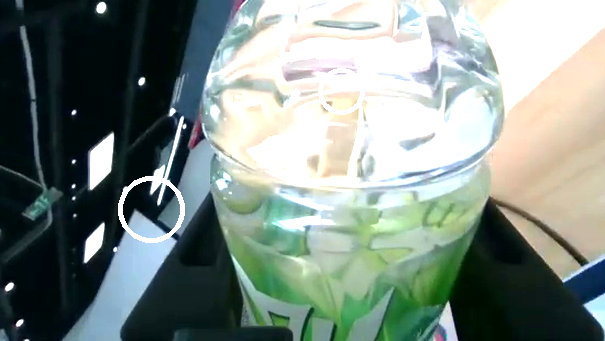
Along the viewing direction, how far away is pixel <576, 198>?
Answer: 285 mm
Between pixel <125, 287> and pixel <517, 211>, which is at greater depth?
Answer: pixel <125, 287>
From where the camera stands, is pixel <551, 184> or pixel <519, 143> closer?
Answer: pixel <551, 184>
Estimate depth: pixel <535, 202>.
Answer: 324 mm
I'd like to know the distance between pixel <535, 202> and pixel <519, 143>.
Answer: 91 mm
